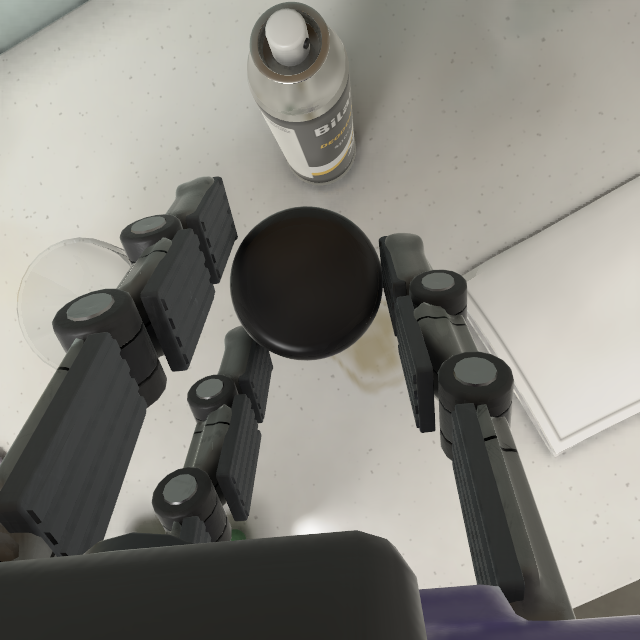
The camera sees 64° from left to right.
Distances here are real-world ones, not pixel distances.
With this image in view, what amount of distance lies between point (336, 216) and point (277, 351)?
43 mm

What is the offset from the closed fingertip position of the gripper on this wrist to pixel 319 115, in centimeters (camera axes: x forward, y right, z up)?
(7.6, 0.1, 8.8)

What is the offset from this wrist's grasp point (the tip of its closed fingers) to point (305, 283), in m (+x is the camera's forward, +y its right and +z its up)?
(-0.005, -0.003, 0.007)

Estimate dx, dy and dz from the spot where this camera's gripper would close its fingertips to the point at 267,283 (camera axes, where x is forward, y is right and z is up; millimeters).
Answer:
(-4, -14, 7)

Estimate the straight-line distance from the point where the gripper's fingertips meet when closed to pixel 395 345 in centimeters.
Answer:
20.2

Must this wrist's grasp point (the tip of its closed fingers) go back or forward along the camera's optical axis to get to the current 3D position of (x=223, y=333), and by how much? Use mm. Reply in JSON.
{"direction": "forward", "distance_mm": 204}

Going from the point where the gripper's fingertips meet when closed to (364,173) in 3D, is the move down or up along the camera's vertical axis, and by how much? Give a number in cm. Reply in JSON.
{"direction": "up", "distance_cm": 9.5}

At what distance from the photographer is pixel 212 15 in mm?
353

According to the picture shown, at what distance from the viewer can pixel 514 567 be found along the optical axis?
0.072 meters

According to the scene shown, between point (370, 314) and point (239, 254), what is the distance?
42 mm

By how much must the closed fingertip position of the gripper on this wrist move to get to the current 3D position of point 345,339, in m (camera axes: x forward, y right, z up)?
(-0.005, 0.009, -0.010)

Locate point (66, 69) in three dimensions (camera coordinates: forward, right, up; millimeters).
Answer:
(363, -179, 177)

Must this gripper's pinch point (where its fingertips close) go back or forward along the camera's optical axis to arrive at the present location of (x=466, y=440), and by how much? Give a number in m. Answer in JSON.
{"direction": "back", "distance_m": 0.062}

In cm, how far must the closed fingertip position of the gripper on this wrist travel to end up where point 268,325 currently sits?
1.5

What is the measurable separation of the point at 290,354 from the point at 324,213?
0.139 feet

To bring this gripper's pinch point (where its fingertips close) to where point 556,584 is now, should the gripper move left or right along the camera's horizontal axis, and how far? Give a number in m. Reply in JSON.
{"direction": "right", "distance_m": 0.036}

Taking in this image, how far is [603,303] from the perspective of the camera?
0.325 m

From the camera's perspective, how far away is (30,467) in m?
0.065

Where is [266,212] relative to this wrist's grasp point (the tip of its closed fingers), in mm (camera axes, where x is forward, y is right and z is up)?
(199, -35, 70)

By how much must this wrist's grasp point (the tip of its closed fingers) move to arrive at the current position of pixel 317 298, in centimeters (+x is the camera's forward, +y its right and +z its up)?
(-0.5, 0.1, 0.2)
